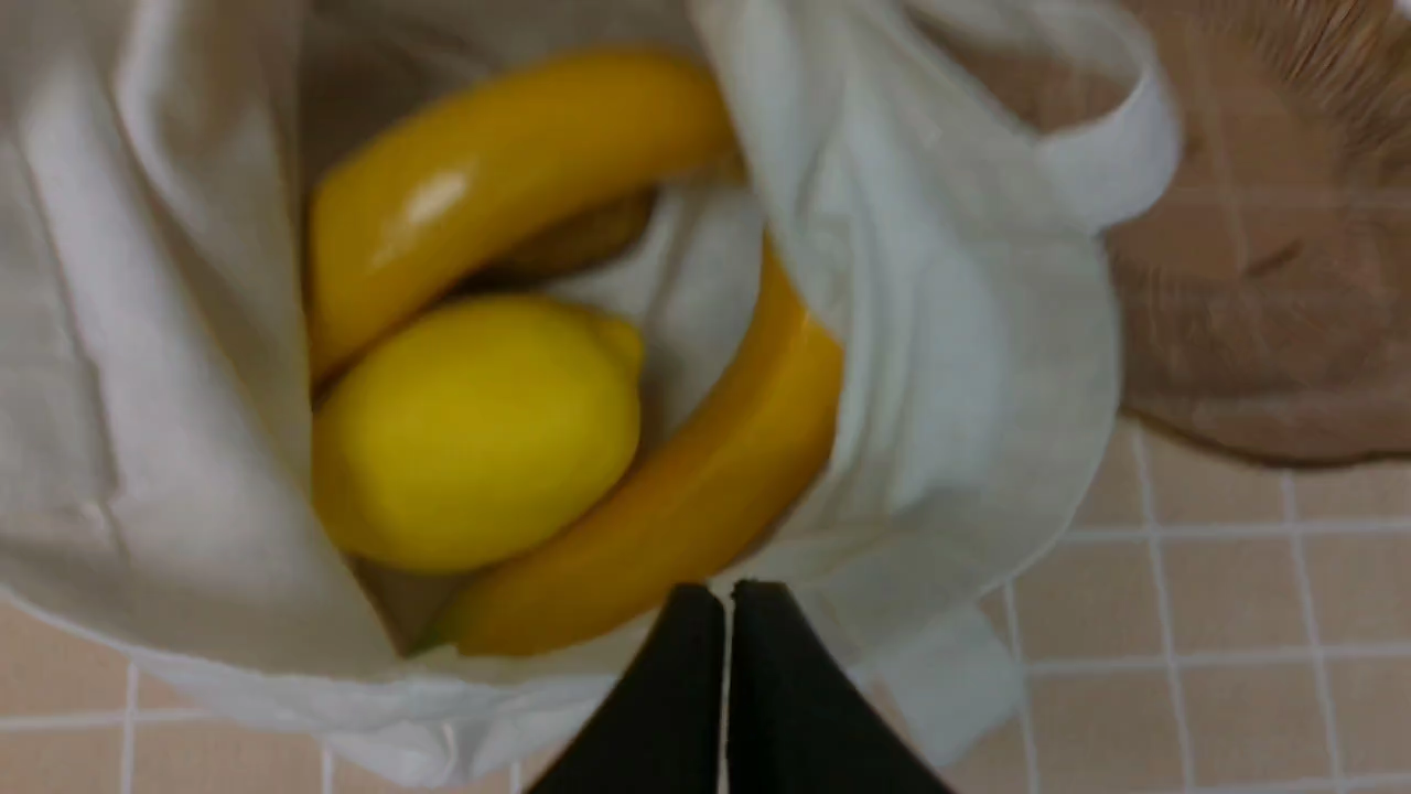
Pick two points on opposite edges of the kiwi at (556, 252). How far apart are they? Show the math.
Physical size ≈ 5.6 cm
Opposite edges: (481, 285), (651, 212)
Size in pixels = sqrt((651 - 481)^2 + (285 - 212)^2) = 185 px
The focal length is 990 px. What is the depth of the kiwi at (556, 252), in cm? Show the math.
Distance from the camera = focal length * physical size / size in pixels = 990 * 5.6 / 185 = 30.0 cm
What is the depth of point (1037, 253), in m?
0.220
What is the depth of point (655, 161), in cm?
24.6
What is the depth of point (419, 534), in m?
0.217
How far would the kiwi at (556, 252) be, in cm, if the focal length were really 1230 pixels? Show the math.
Distance from the camera = focal length * physical size / size in pixels = 1230 * 5.6 / 185 = 37.2 cm
